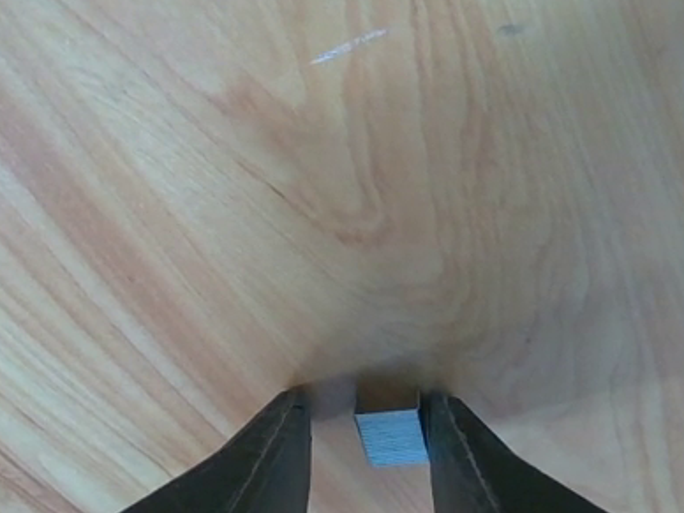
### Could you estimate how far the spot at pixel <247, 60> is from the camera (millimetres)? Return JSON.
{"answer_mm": 107}

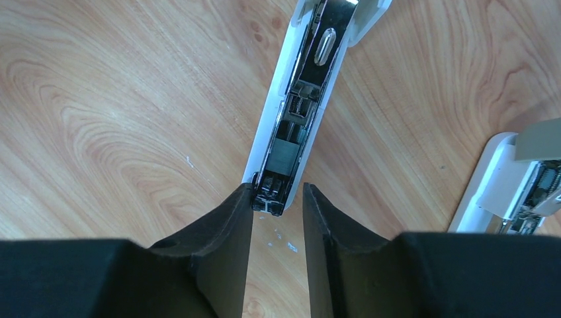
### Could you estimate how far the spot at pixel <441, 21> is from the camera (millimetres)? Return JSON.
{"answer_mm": 144}

